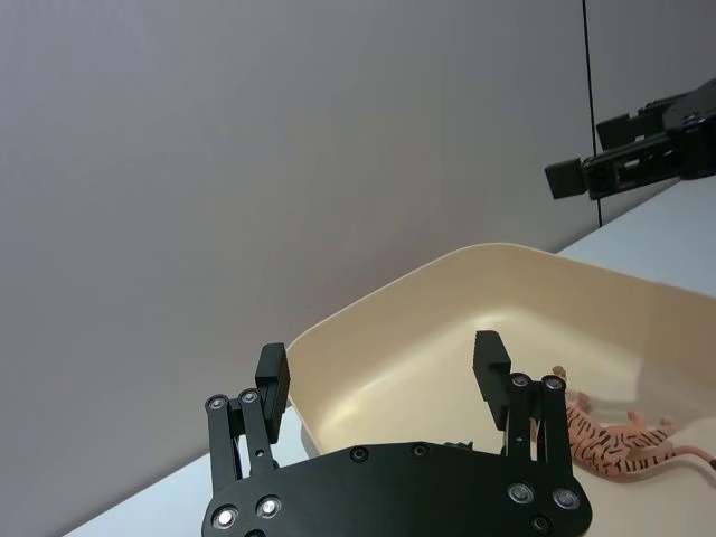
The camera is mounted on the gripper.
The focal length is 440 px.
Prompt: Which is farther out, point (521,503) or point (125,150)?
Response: Point (125,150)

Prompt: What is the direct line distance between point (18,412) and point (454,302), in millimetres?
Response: 365mm

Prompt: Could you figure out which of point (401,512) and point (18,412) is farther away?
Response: Point (18,412)

